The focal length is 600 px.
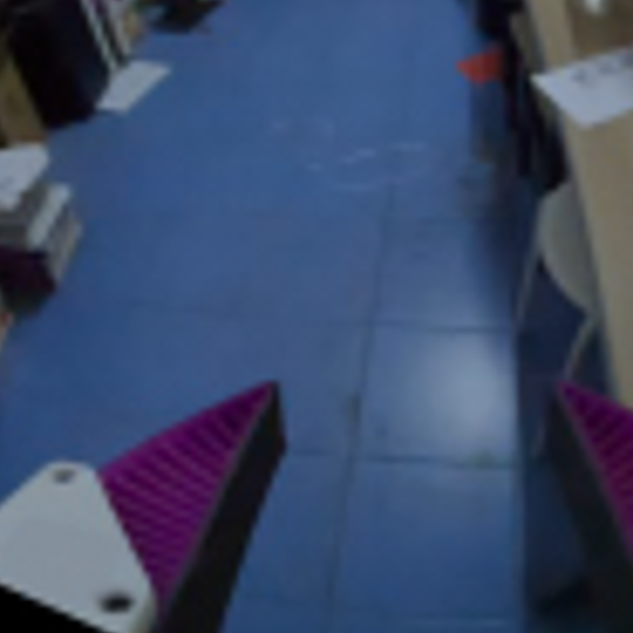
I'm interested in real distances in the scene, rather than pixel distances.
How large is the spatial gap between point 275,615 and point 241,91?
1.653m

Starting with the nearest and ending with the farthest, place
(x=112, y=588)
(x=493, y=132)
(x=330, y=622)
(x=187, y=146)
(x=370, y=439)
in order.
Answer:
(x=112, y=588) < (x=330, y=622) < (x=370, y=439) < (x=493, y=132) < (x=187, y=146)

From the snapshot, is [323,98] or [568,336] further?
[323,98]

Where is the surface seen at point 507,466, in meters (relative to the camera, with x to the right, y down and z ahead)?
(0.348, 0.302, 1.082)

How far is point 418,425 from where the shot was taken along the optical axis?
3.837ft

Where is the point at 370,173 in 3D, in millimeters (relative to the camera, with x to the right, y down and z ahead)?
(148, -391, 1604)

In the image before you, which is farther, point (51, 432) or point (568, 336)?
point (51, 432)

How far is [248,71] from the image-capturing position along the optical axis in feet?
6.667

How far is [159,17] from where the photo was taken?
2.470 m

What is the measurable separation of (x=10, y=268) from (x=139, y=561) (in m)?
1.667

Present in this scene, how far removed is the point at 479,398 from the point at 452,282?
30.1cm

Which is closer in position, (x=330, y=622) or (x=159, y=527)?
(x=159, y=527)

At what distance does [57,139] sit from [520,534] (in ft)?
6.471

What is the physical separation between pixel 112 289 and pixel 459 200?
3.107 feet

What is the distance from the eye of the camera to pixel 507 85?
1.518m

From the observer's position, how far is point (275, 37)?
2.152m

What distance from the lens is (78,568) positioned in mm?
87

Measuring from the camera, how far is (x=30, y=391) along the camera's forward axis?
1.392 meters

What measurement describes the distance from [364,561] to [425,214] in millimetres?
868

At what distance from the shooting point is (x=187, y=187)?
5.625 feet

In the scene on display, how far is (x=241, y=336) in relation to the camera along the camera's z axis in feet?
4.518

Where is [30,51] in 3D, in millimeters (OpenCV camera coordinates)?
(-1067, -866, 1812)

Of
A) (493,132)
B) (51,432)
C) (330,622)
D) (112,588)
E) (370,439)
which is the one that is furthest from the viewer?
(493,132)
